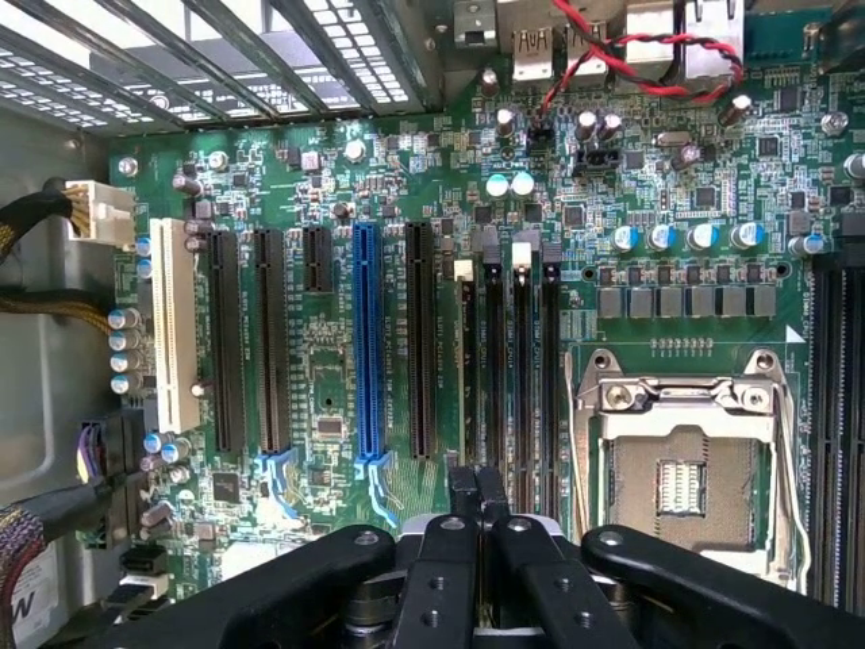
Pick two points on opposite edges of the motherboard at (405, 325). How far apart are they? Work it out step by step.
Actual size ≈ 27.0 cm
Edges: (118, 329), (814, 320)
Size in the image = sqrt((814 - 118)^2 + (329 - 320)^2) = 696 px
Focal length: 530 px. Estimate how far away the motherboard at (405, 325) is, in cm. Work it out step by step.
Depth = focal length * actual size / size in the image = 530 * 27.0 / 696 = 20.6 cm
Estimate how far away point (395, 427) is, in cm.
21.3
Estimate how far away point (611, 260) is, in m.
0.20
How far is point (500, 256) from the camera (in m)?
0.19
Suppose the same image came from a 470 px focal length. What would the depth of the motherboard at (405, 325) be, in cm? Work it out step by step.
Depth = focal length * actual size / size in the image = 470 * 27.0 / 696 = 18.2 cm
